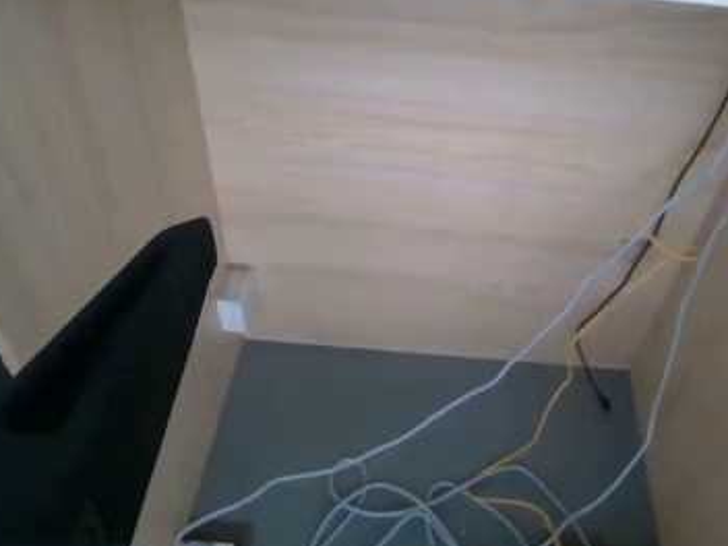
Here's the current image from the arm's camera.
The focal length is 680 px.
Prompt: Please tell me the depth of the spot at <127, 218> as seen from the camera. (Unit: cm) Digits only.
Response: 75.9

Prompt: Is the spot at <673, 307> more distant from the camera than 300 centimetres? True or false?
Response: false

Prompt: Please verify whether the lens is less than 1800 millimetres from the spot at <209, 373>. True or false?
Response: true

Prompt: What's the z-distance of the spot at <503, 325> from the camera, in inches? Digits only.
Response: 48.8

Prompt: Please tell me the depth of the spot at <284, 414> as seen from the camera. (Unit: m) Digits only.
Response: 1.242

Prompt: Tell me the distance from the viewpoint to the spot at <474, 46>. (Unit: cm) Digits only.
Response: 86.6

